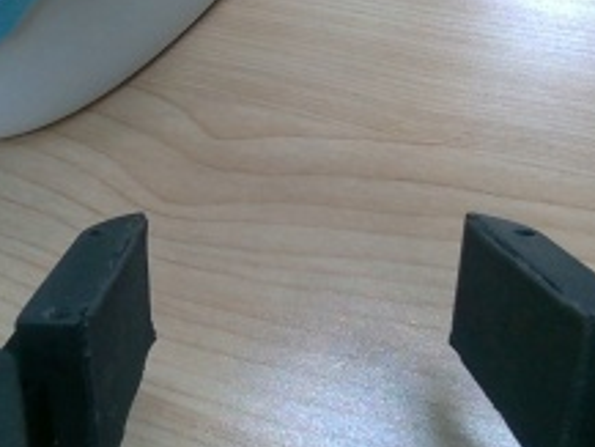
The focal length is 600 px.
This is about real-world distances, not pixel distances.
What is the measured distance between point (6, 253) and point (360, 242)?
0.089 metres

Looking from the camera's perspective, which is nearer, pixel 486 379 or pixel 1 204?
pixel 486 379

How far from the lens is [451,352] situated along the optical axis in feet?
0.422

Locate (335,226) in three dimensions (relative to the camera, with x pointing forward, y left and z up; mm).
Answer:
(149, -9, -1)

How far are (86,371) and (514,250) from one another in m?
0.060

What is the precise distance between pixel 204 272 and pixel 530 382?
82mm

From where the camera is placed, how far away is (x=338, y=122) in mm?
169

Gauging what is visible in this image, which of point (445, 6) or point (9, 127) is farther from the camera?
point (445, 6)

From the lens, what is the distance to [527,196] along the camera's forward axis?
0.152 meters

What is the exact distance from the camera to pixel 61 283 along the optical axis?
0.075m

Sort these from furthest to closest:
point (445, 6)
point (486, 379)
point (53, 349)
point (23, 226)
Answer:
point (445, 6)
point (23, 226)
point (486, 379)
point (53, 349)

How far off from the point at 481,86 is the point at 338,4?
0.058m

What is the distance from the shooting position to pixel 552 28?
0.189 meters

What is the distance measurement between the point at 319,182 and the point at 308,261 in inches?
0.97

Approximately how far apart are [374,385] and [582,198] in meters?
0.072

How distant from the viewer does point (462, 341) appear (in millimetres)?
115

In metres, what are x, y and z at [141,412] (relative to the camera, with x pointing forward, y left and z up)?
(0.122, 0.033, -0.040)

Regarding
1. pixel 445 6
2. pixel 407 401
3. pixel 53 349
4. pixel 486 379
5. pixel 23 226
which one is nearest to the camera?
pixel 53 349

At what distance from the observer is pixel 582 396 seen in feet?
0.235

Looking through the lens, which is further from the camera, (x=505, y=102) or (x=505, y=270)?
(x=505, y=102)

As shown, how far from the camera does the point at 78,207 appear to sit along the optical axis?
0.155 metres

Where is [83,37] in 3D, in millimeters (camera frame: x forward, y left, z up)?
(157, 58, 51)

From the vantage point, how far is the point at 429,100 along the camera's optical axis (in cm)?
17.3
